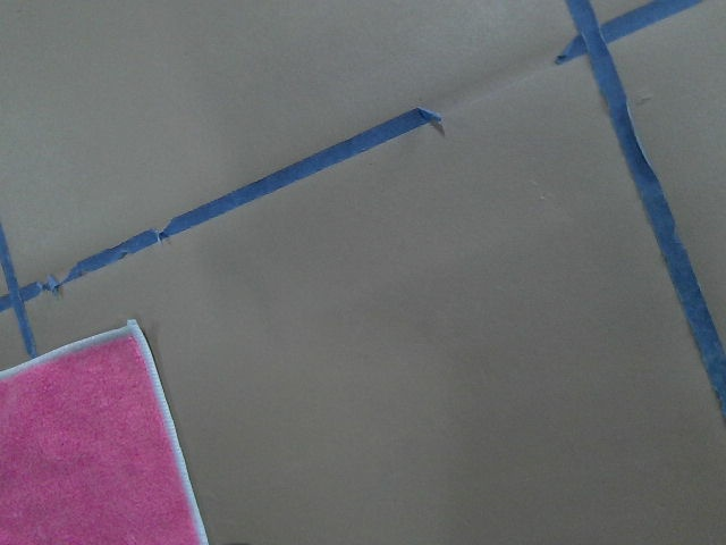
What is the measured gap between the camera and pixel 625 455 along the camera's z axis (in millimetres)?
257

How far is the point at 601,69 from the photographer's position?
25.7 centimetres

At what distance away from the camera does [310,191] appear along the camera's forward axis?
0.997ft

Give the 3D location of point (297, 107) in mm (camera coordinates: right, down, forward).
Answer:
(-39, -95, 306)

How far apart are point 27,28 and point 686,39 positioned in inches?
16.16

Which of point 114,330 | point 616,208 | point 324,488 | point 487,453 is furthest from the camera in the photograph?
point 114,330

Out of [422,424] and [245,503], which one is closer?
[422,424]

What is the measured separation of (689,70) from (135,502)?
0.400 m

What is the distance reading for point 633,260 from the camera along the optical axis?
0.836ft

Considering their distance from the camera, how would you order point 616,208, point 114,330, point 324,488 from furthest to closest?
1. point 114,330
2. point 324,488
3. point 616,208

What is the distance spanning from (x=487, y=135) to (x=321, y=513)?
232 millimetres

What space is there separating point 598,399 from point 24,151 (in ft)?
1.310

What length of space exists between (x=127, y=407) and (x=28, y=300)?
11.0 cm

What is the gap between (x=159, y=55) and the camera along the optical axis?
333mm

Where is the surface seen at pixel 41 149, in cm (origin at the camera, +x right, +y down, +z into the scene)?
(-22.4, -8.4, 36.3)

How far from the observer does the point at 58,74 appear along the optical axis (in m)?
0.358

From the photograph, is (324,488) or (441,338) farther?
(324,488)

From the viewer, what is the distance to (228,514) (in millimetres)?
323

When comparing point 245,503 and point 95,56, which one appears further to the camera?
point 95,56

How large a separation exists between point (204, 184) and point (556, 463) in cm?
25.5

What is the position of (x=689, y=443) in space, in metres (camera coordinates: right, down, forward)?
(0.155, 0.082, 0.249)

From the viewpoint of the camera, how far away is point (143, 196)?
33.8 centimetres

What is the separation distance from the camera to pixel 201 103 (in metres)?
0.325
